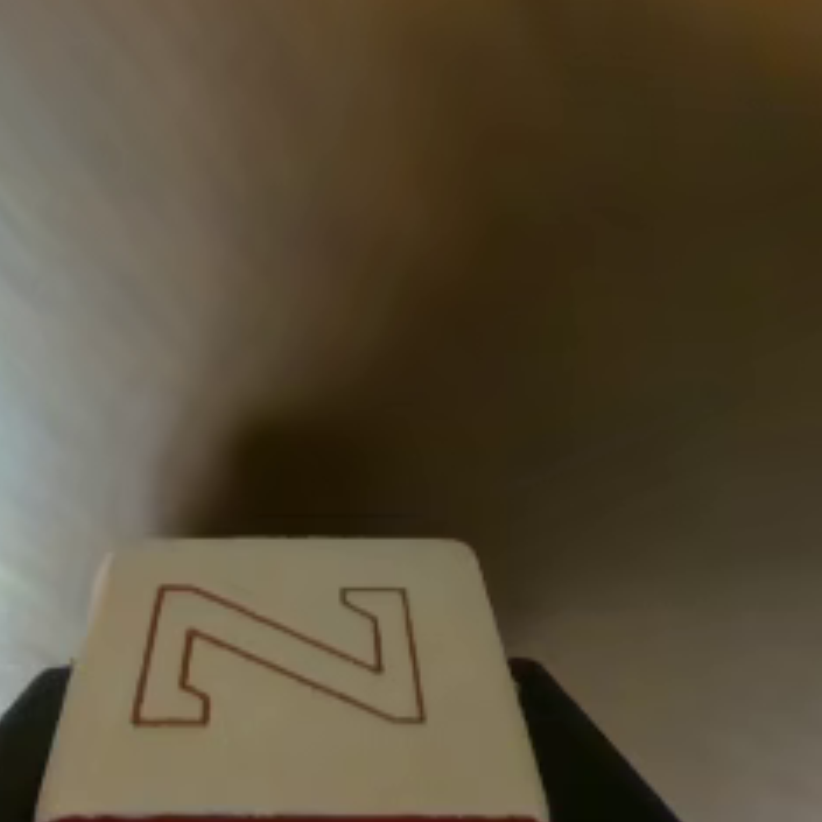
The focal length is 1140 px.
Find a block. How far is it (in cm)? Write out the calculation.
Location: (295, 809)
Endpoints: (54, 755), (529, 755)
Apparent span = 529 - 54 = 475 px
Real span ~ 3.0 cm
Distance from the camera = focal length * real span / apparent span = 1140 * 3.0 / 475 = 7.2 cm
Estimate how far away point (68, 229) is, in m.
0.101
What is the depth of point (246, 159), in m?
0.099
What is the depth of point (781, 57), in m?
0.096
